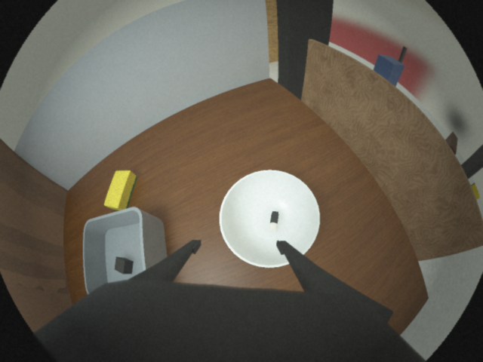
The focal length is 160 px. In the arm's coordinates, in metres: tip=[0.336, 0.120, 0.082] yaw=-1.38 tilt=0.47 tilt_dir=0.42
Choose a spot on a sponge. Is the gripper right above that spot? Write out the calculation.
Sponge: pixel (121, 190)
Going straight down, the gripper lands at: (250, 249)
Error right in the image ~ -0.345 m
Error up in the image ~ 0.122 m
Image right, in the arm's axes = (cos(yaw), sin(yaw)) = (cos(-1.38), sin(-1.38)) = (0.190, -0.982)
Image up, in the arm's axes = (-sin(yaw), cos(yaw)) = (0.982, 0.190)
Move = error right * image right + error up * image up = -0.345 * (0.190, -0.982) + 0.122 * (0.982, 0.190) = (0.054, 0.362) m
New position = tip + move = (0.336, 0.120) + (0.054, 0.362) = (0.390, 0.482) m
Distance to move = sqrt(0.054**2 + 0.362**2) = 0.366 m
Lined up (within 0.02 m)? 0.366 >= 0.02, so no
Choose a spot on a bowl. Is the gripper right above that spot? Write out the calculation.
Bowl: pixel (256, 213)
Going straight down, the gripper lands at: (250, 249)
Error right in the image ~ 0.011 m
Error up in the image ~ 0.075 m
Image right, in the arm's axes = (cos(yaw), sin(yaw)) = (cos(-1.38), sin(-1.38)) = (0.190, -0.982)
Image up, in the arm's axes = (-sin(yaw), cos(yaw)) = (0.982, 0.190)
Move = error right * image right + error up * image up = 0.011 * (0.190, -0.982) + 0.075 * (0.982, 0.190) = (0.076, 0.003) m
New position = tip + move = (0.336, 0.120) + (0.076, 0.003) = (0.412, 0.123) m
Distance to move = sqrt(0.076**2 + 0.003**2) = 0.076 m
Lined up (within 0.02 m)? 0.076 >= 0.02, so no
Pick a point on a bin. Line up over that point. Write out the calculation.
Bin: pixel (121, 243)
Going straight down, the gripper lands at: (250, 249)
Error right in the image ~ -0.342 m
Error up in the image ~ -0.018 m, ignoring height (the point only appears above the landing spot because of the viewpoint)
Image right, in the arm's axes = (cos(yaw), sin(yaw)) = (cos(-1.38), sin(-1.38)) = (0.190, -0.982)
Image up, in the arm's axes = (-sin(yaw), cos(yaw)) = (0.982, 0.190)
Move = error right * image right + error up * image up = -0.342 * (0.190, -0.982) + (-0.018) * (0.982, 0.190) = (-0.083, 0.332) m
New position = tip + move = (0.336, 0.120) + (-0.083, 0.332) = (0.253, 0.452) m
Distance to move = sqrt((-0.083)**2 + 0.332**2) = 0.342 m
Lined up to begin with (within 0.02 m)? 0.342 >= 0.02, so no
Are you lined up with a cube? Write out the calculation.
Cube: pixel (124, 265)
Going straight down, the gripper lands at: (250, 249)
Error right in the image ~ -0.285 m
Error up in the image ~ -0.069 m
Image right, in the arm's axes = (cos(yaw), sin(yaw)) = (cos(-1.38), sin(-1.38)) = (0.190, -0.982)
Image up, in the arm's axes = (-sin(yaw), cos(yaw)) = (0.982, 0.190)
Move = error right * image right + error up * image up = -0.285 * (0.190, -0.982) + (-0.069) * (0.982, 0.190) = (-0.122, 0.267) m
New position = tip + move = (0.336, 0.120) + (-0.122, 0.267) = (0.214, 0.387) m
Distance to move = sqrt((-0.122)**2 + 0.267**2) = 0.294 m
Lined up (within 0.02 m)? 0.294 >= 0.02, so no
